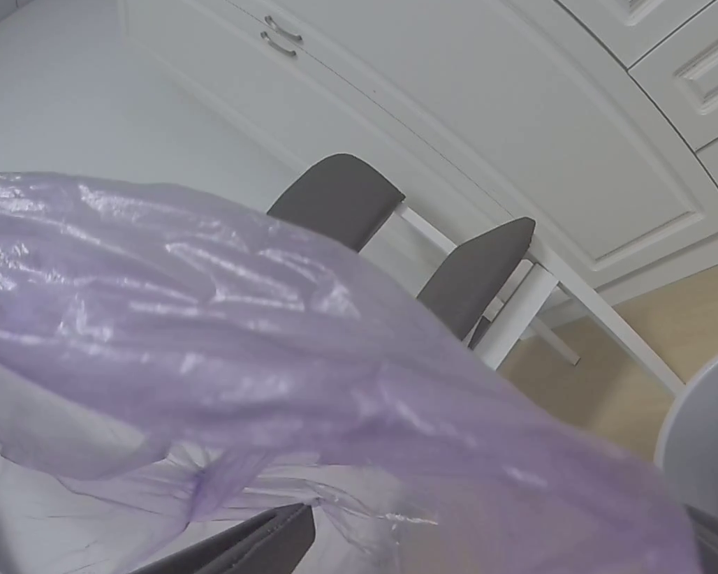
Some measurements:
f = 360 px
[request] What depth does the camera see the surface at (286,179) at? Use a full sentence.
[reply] The picture puts the surface at (286,179) at a depth of 114.0 cm.
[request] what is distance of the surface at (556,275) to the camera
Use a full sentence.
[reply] The distance between the lens and the surface at (556,275) is 42.2 cm.
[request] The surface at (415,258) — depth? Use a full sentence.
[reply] The surface at (415,258) sits 112.2 cm from the camera.
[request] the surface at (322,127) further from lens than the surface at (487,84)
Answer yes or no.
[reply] yes
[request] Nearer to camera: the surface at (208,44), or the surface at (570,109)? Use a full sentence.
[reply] Comparing the surface at (208,44) with the surface at (570,109), the nearer to the camera is the surface at (570,109).
